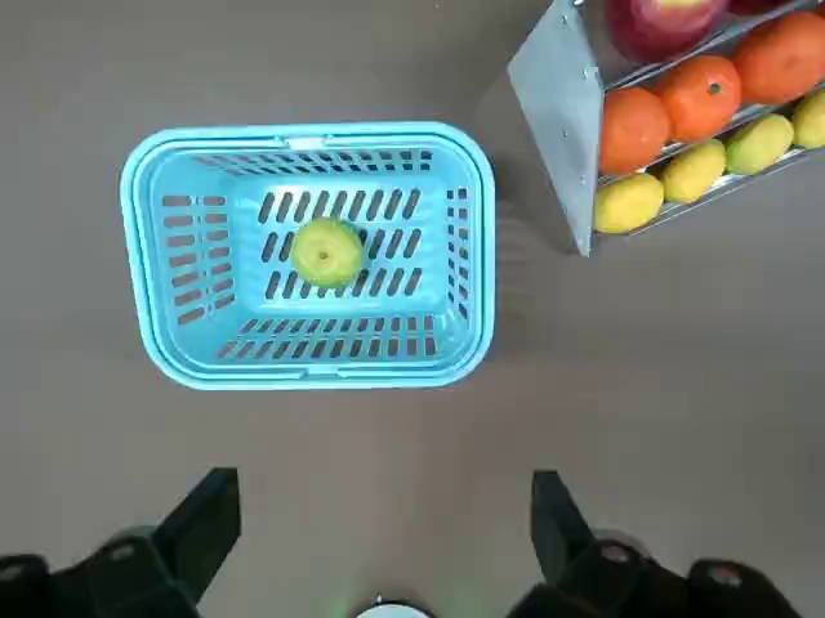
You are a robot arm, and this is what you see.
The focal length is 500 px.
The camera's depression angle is 78°.
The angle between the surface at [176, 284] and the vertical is 4°.
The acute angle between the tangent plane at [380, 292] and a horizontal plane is 1°.
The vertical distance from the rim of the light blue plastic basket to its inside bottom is 179 mm.
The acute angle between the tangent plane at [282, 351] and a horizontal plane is 84°.
